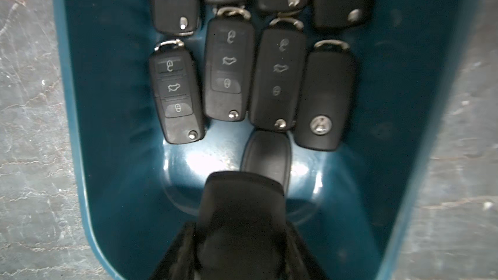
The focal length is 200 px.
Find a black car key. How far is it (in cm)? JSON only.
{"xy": [170, 64], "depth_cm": 13.5}
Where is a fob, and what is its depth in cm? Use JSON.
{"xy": [282, 52], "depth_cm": 12.6}
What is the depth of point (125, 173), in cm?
13.3
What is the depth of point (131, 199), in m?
0.139
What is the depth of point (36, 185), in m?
0.196
